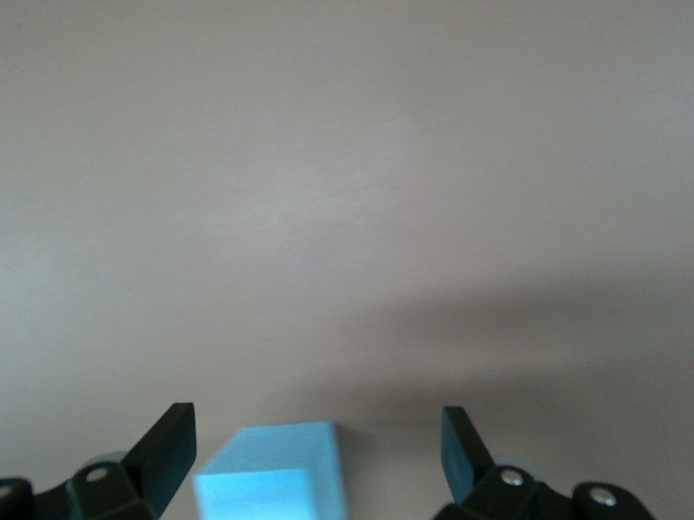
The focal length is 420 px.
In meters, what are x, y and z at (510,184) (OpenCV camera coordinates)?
(0.093, -0.045, 0.242)

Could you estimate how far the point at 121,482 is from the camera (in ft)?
0.34

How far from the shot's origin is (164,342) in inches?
10.93

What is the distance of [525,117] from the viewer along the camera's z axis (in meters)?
0.24

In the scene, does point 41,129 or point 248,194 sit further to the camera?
point 41,129

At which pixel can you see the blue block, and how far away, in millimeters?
(277, 473), 205 millimeters

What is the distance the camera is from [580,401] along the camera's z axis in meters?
0.24

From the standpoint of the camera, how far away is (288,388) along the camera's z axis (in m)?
0.27

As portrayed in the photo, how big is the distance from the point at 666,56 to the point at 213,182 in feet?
0.89

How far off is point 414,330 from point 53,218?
257mm

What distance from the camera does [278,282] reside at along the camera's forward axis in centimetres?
26.5

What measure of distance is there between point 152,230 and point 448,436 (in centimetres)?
22.9

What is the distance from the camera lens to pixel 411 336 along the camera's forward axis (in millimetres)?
253

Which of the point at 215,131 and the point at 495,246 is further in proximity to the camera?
the point at 215,131

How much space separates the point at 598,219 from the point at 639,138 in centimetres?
4.9

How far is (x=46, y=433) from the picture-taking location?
29.2cm

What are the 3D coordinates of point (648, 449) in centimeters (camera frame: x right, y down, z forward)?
(16.9, 10.6, 23.5)
